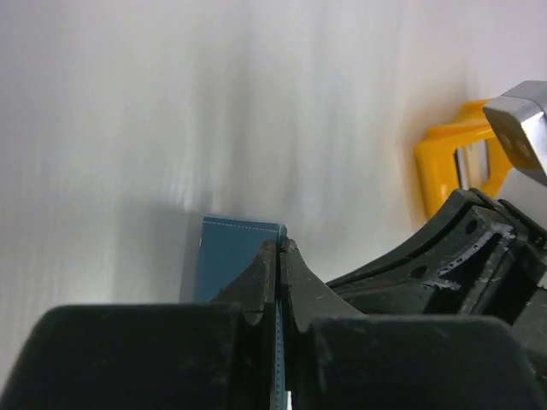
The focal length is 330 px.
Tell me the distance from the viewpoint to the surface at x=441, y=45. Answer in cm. 38 centimetres
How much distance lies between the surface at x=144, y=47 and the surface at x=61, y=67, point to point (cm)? 4 centimetres
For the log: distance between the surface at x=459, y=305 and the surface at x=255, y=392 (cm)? 14 centimetres
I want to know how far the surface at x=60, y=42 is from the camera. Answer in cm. 16 centimetres
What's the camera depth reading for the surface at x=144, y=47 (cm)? 18 centimetres
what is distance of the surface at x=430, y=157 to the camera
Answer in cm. 34 centimetres
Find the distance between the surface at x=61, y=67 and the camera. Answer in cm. 16 centimetres
